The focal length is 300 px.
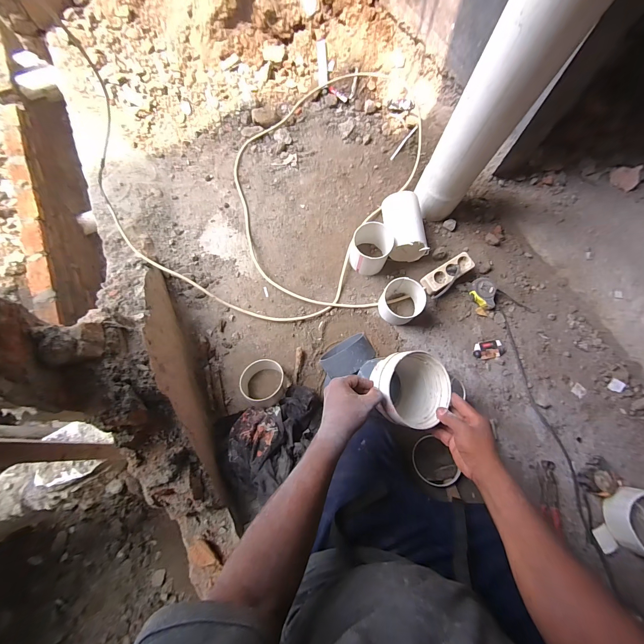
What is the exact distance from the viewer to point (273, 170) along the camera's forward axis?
1092 millimetres

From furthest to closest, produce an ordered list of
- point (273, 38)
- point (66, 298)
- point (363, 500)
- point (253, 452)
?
point (66, 298)
point (273, 38)
point (253, 452)
point (363, 500)

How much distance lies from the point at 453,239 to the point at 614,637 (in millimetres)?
933

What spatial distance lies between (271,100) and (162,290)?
85.1cm

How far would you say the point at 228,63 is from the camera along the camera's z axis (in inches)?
47.77

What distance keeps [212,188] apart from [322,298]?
56.6 cm

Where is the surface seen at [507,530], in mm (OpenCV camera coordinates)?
(241, 271, 396)

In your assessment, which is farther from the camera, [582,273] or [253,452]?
[582,273]

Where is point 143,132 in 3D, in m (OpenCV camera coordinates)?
(-0.666, -0.705, 1.138)

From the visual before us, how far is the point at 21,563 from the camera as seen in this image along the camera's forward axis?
1.18 meters

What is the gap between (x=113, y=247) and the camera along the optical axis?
92.4cm

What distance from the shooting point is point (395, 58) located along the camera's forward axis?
1.14m

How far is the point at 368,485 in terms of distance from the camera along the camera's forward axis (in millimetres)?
558

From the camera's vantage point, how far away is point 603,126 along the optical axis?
1.05 meters

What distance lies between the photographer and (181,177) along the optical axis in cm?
108.3

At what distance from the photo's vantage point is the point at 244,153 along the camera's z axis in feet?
3.65

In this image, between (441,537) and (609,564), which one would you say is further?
(609,564)

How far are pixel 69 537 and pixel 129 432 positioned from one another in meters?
1.23

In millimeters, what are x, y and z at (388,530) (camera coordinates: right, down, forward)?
(113, 353, 517)

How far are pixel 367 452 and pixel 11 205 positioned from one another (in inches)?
93.26

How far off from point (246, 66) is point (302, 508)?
1533 mm

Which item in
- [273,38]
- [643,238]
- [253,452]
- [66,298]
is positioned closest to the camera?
[253,452]

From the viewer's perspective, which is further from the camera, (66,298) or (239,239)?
(66,298)
